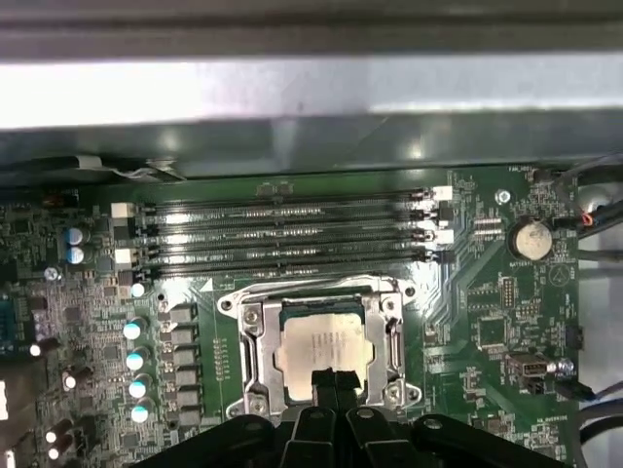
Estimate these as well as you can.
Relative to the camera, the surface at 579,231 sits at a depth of 22.2 centimetres.
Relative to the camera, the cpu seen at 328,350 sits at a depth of 19.5 centimetres.
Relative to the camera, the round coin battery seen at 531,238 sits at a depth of 20.2 centimetres.
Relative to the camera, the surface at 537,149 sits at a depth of 16.5 centimetres.
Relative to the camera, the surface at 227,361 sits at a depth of 19.9 centimetres.
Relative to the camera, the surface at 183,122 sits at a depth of 4.5 centimetres.
